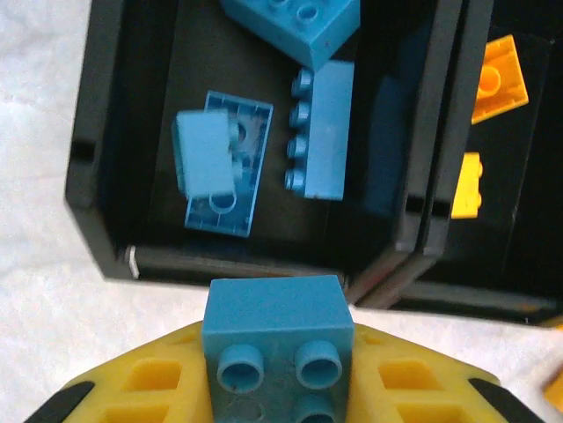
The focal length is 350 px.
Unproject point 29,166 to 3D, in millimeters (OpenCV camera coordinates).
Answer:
(-127, -23, 176)

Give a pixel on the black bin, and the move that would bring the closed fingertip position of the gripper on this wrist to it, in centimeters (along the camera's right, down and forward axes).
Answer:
[95,115], offset (-5.7, -6.6, 1.4)

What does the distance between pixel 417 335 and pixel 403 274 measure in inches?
3.93

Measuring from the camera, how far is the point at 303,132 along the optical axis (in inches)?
6.77

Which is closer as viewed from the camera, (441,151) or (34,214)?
(441,151)

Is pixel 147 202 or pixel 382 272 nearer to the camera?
pixel 382 272

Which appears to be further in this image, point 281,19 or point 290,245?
point 290,245

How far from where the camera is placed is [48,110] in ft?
0.573

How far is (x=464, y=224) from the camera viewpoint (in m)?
0.213

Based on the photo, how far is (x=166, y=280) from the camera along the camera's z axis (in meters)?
0.161

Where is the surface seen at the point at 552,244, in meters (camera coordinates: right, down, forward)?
(0.155, 0.018, 0.192)

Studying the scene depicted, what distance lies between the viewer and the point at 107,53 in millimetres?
106

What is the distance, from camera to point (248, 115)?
168 mm

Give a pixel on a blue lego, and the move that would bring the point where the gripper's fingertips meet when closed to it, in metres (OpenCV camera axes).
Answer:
(278, 335), offset (0.000, -0.011, -0.025)

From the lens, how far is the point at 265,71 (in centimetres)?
18.6

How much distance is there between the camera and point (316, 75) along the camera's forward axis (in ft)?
0.527

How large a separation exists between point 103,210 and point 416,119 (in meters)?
0.114

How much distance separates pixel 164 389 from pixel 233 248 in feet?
0.318

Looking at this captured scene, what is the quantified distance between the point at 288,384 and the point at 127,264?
0.100 m
